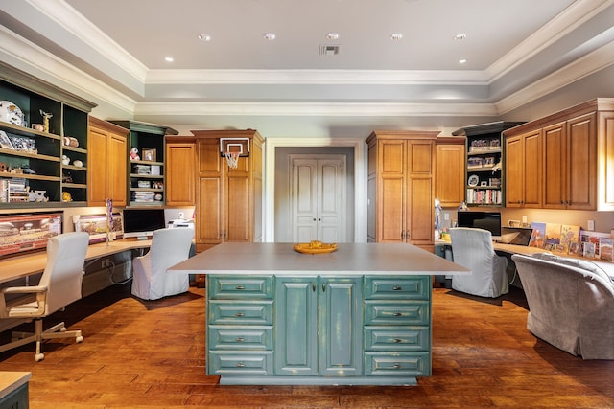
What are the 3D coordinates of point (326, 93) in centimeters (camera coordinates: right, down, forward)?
(31, -176, 470)

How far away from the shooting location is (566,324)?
2.73 meters

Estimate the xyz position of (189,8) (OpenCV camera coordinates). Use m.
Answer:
(-1.24, -2.08, 3.14)

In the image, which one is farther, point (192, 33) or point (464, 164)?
point (464, 164)

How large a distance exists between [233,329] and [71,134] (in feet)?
11.0

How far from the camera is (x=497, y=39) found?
3.72 meters

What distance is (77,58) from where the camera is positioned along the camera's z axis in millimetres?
3531

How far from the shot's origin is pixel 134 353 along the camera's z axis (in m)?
2.72

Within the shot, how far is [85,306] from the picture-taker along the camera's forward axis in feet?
12.9

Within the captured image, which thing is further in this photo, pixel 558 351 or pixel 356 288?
pixel 558 351

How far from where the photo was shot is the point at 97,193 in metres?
4.00

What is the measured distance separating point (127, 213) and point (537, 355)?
17.7ft

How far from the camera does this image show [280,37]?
12.1 ft

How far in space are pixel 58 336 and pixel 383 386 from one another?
300 centimetres

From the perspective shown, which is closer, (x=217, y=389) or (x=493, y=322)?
(x=217, y=389)

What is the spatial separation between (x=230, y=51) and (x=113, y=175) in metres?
2.46

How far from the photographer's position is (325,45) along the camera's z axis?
386 cm

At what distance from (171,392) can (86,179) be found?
114 inches

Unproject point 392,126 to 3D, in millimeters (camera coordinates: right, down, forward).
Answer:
(1509, -1365, 5219)

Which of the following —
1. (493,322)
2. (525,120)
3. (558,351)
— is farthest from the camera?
(525,120)

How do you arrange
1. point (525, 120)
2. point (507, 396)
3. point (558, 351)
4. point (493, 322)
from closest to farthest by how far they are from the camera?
point (507, 396), point (558, 351), point (493, 322), point (525, 120)

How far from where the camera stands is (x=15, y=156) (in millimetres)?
3066

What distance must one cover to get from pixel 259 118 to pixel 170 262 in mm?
2771
